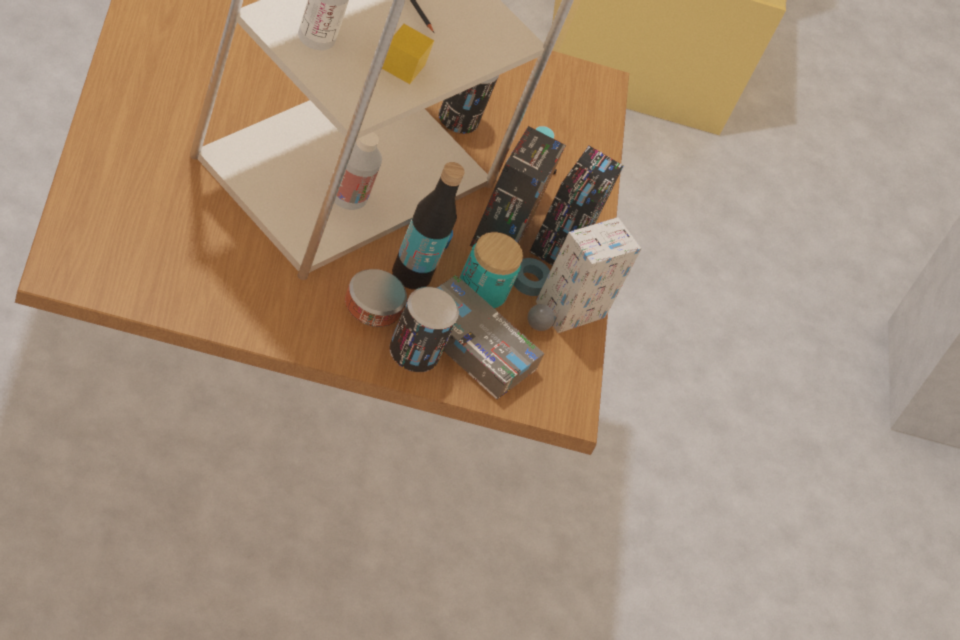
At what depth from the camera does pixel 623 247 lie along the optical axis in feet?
10.52

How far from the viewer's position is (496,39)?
3196 mm

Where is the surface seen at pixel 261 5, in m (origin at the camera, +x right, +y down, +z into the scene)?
(-0.304, -0.437, 3.102)

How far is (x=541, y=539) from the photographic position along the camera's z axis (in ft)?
13.48

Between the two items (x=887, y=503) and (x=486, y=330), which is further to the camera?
(x=887, y=503)

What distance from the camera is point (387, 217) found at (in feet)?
10.89

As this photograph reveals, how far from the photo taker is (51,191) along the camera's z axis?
3.18 m

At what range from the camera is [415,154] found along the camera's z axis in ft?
11.21

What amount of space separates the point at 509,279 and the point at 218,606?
949mm

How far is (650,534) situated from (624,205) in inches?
32.74

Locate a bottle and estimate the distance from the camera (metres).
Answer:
(360, 173), 3.245 metres

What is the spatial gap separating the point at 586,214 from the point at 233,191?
0.52 metres

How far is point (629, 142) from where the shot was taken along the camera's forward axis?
483.9 cm

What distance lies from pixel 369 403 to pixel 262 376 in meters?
0.21

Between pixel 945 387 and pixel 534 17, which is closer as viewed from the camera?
pixel 945 387

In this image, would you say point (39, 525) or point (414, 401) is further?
point (39, 525)

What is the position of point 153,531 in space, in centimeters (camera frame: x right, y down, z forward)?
(-56.8, 36.8, 388.3)

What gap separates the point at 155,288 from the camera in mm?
3128
